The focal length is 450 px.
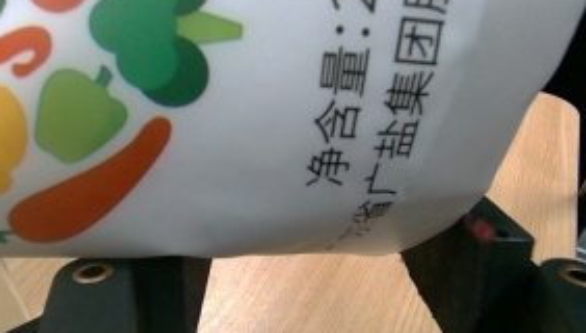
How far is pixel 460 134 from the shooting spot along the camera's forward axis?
6.3 centimetres

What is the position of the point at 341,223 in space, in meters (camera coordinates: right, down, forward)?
(0.007, 0.008, 0.067)

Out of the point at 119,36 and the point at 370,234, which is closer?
the point at 119,36

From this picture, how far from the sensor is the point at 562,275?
7.2 cm

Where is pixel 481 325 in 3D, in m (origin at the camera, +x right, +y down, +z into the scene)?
(0.032, 0.027, 0.079)

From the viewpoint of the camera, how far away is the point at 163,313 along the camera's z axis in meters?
0.071

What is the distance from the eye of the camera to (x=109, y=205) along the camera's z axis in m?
0.060

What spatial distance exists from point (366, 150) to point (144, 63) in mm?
30

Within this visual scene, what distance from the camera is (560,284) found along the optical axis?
70 mm

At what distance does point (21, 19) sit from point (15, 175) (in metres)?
0.019

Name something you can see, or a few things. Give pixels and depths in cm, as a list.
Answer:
- pouch [240, 78]: 5.4 cm

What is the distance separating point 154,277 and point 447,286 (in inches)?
2.08

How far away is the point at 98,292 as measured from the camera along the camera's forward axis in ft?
0.198

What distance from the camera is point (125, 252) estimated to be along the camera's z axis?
0.065 metres

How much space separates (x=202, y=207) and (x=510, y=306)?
0.180 feet

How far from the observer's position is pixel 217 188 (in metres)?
0.061
